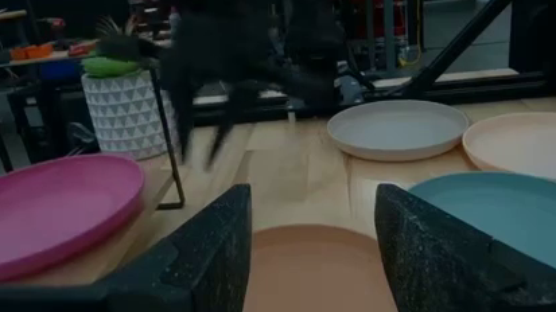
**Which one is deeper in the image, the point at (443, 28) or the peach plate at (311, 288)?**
the point at (443, 28)

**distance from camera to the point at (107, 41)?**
32.6 centimeters

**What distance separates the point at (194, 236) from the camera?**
7.7 centimeters

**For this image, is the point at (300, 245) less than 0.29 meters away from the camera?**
no

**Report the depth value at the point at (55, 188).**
43.9 centimeters

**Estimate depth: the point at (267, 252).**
39.0 centimeters

